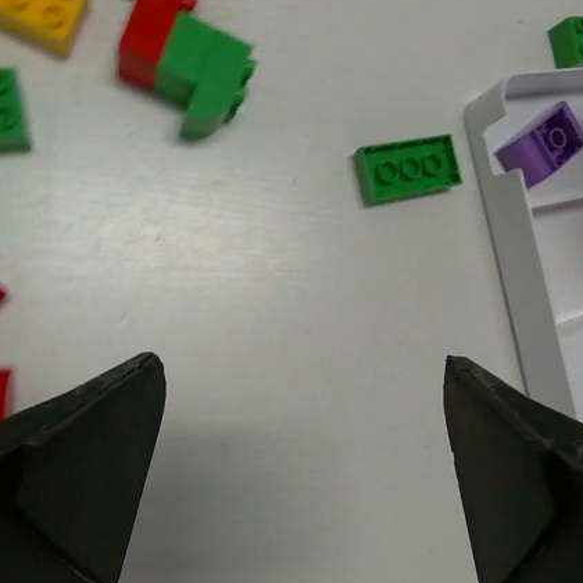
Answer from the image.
Does moving the purple brick seen at <546, 145> a short way to the left in the image take it farther from the yellow brick seen at <40, 3>?
no

To separate the yellow brick seen at <40, 3> from the purple brick seen at <546, 145> by inserting the gripper between them, on which side of the purple brick seen at <546, 145> does it enter in the image, left or right?
left

Would the green brick seen at <412, 168> be cut away before the middle if you cropped the photo bit by bit from its right side?
yes

